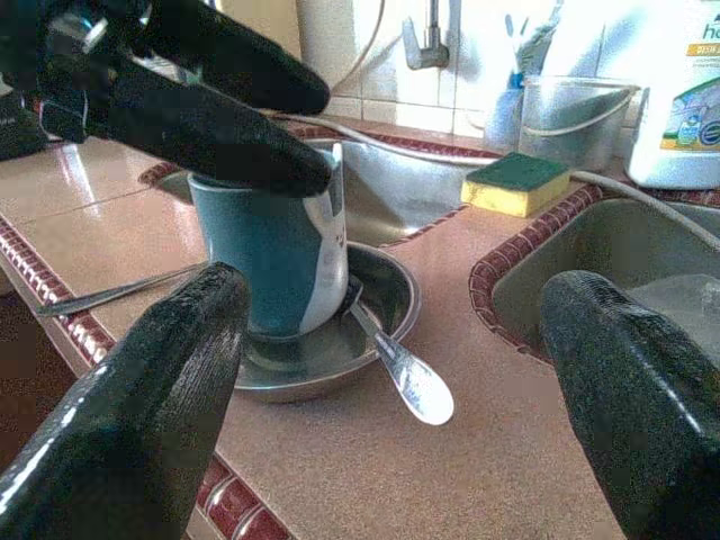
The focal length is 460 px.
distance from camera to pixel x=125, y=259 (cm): 37.8
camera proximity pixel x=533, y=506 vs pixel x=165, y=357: pixel x=165, y=357
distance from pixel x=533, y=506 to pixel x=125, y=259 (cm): 34.5
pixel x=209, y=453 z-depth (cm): 7.6
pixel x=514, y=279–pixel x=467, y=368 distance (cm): 14.2
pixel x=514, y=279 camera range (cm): 35.7
